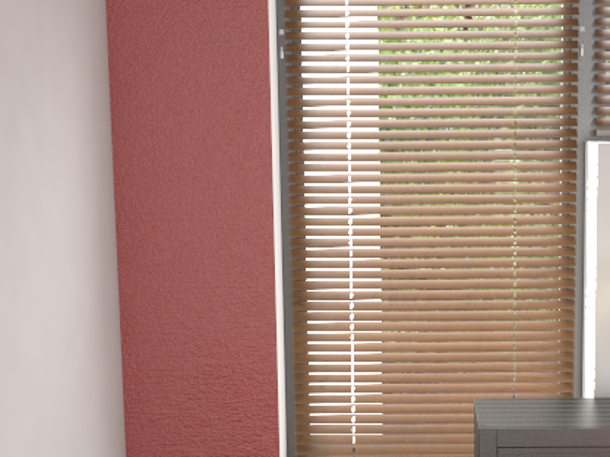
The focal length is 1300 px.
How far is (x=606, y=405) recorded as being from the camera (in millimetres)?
3818

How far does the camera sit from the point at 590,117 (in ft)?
13.8

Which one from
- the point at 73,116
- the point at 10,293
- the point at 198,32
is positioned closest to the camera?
the point at 10,293

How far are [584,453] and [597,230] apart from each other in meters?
0.74

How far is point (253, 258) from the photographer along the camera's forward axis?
413 centimetres

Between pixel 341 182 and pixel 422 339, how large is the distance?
0.58 metres

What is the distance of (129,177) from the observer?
163 inches

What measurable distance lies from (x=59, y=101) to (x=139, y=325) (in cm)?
90

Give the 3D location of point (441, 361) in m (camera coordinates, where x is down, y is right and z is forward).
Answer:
(0.44, 0.45, 4.27)

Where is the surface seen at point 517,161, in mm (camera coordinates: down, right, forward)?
(-220, 700, 4265)

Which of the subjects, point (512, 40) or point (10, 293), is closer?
point (10, 293)

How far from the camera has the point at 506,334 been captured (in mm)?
4261

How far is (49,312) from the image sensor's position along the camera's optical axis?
11.2ft

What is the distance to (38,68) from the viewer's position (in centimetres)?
339

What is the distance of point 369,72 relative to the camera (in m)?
4.21

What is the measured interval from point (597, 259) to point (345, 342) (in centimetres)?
89

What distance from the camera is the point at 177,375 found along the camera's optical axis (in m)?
4.19

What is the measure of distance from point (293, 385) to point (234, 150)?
83cm

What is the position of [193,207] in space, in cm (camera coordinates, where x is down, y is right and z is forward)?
(-6, -35, 413)

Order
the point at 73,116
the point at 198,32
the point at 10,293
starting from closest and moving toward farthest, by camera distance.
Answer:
1. the point at 10,293
2. the point at 73,116
3. the point at 198,32

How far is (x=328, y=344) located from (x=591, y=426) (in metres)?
1.07

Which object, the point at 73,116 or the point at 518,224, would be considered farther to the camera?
the point at 518,224
